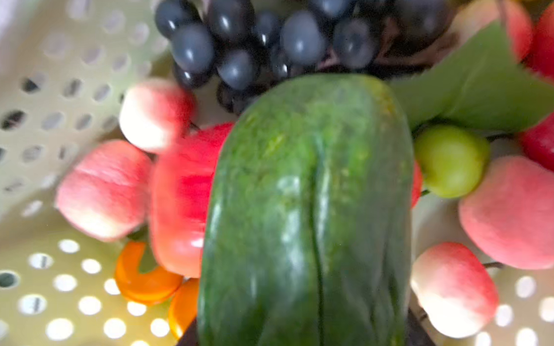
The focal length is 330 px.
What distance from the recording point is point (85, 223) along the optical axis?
156 mm

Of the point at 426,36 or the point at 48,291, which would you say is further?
the point at 48,291

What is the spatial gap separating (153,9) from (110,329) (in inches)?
4.92

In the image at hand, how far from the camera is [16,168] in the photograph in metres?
0.13

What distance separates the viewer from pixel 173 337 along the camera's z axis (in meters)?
0.16

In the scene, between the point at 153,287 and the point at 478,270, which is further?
the point at 153,287

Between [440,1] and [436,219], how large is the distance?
0.10 m

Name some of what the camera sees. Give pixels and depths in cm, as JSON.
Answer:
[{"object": "dark green oblong vegetable", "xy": [305, 227], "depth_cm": 6.2}, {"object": "beige basket", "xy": [49, 59], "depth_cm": 11.4}]

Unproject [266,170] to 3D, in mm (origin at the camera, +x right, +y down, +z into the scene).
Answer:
(-2, -1, 64)

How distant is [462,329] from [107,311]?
5.92 inches

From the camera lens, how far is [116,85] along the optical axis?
0.476 ft

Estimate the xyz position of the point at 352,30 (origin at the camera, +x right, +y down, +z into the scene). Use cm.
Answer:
(2.7, -4.8, 11.1)

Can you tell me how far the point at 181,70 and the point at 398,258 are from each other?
0.11 meters

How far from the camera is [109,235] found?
159 millimetres

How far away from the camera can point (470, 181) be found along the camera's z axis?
13.4 cm

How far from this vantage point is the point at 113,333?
151 millimetres

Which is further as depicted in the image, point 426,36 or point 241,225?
point 426,36

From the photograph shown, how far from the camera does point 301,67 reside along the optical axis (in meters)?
0.12
